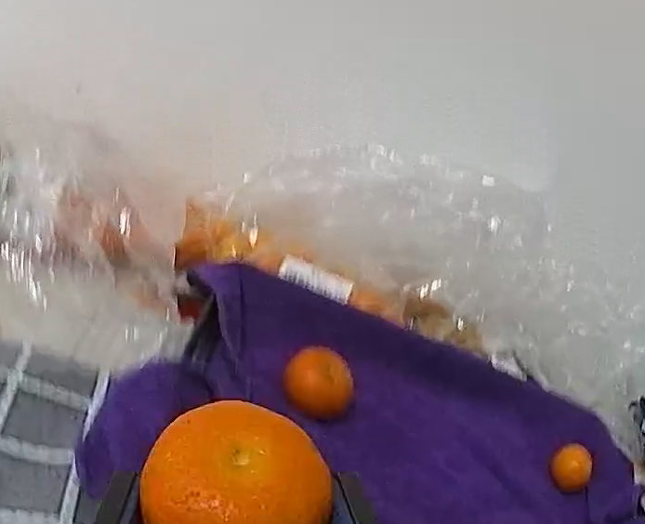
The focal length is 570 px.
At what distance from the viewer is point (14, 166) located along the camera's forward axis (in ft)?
1.059

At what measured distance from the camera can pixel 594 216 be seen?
559 mm

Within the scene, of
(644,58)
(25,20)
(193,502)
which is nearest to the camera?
(193,502)

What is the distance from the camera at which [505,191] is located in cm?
44.1

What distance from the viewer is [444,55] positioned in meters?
0.490

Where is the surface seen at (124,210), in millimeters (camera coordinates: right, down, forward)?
(-128, -36, 357)

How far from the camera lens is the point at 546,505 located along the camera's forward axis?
333mm

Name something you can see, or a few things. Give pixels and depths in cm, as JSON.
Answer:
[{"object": "big orange", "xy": [234, 508], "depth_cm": 9.3}]

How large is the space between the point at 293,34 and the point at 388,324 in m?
0.260

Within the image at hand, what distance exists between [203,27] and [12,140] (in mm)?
203

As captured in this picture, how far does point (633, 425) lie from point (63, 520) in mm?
557

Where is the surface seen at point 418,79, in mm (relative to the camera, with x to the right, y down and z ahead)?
(90, -165, 496)

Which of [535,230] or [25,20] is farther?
[535,230]

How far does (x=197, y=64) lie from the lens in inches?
18.58

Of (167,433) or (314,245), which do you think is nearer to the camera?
(167,433)

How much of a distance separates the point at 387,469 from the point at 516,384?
0.537 ft

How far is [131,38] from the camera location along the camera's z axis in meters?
0.457

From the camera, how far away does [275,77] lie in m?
0.484
